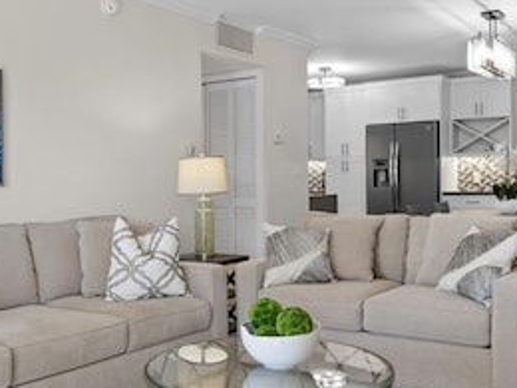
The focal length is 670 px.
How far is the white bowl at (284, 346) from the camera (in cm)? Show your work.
Edges: (240, 341), (318, 345)
Physical size ≈ 26.8 cm
Size in the image = √((318 - 240)² + (345 - 341)²) = 78 px
Distance = focal length · physical size / size in the image = 670 · 26.8 / 78 = 230.2 cm
